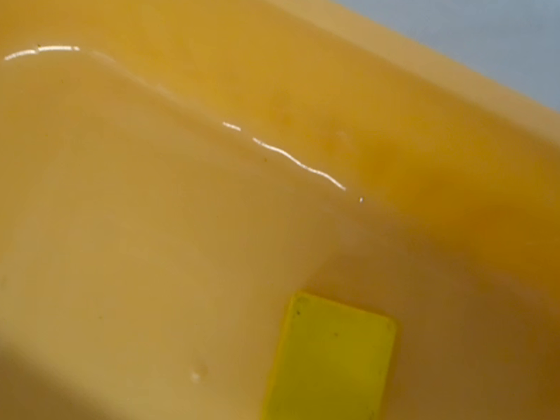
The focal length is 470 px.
The distance from the camera to the spot at pixel 72,48 exceeds that to the spot at pixel 539,234 by 5.0cm.
